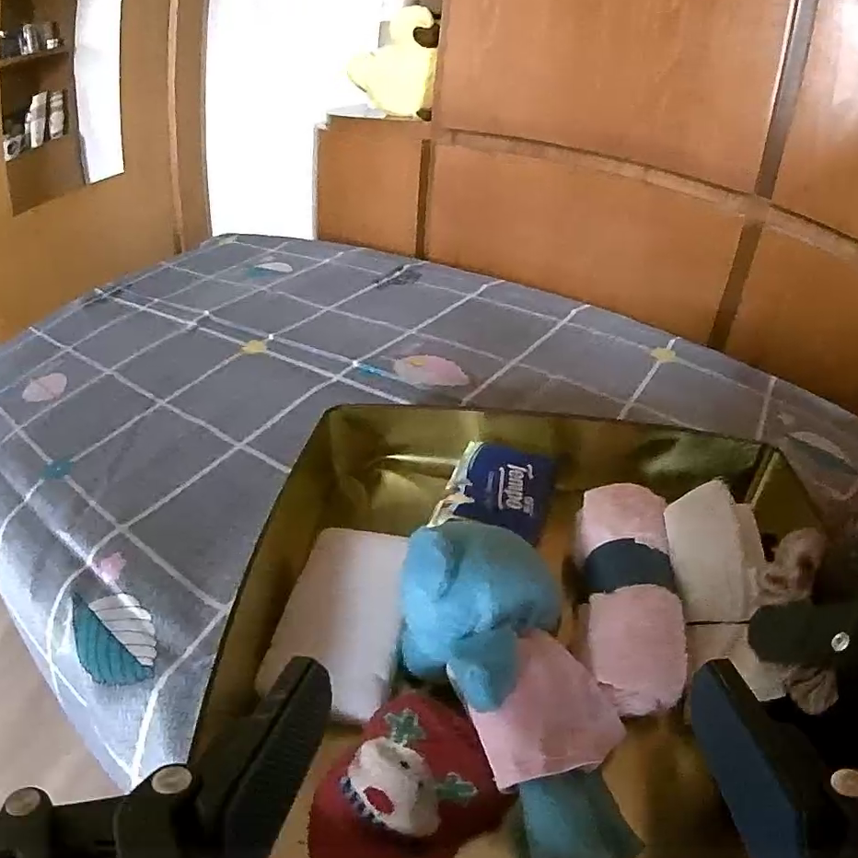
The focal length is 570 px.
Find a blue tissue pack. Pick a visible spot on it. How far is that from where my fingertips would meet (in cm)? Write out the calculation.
Where the fingertips would meet: pixel (507, 658), depth ≈ 13.1 cm
Blue tissue pack: pixel (508, 485), depth ≈ 29.7 cm
Forward = object depth − fingertip depth = 29.7 − 13.1 = 16.6 cm
Right of the fingertips ≈ 0.0 cm
Down from the fingertips ≈ -4.8 cm
Distance = √(forward² + right² + down²) = √(16.6² + 0.0² + (-4.8)²) = 17.3 cm
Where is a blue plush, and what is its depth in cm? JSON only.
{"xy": [476, 605], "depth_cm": 20.8}
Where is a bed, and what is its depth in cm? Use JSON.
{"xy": [191, 365], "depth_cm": 43.5}
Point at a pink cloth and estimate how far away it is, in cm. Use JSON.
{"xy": [550, 714], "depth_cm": 19.0}
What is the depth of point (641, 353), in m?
0.51
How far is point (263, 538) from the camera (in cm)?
23.5
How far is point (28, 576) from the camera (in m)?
0.26
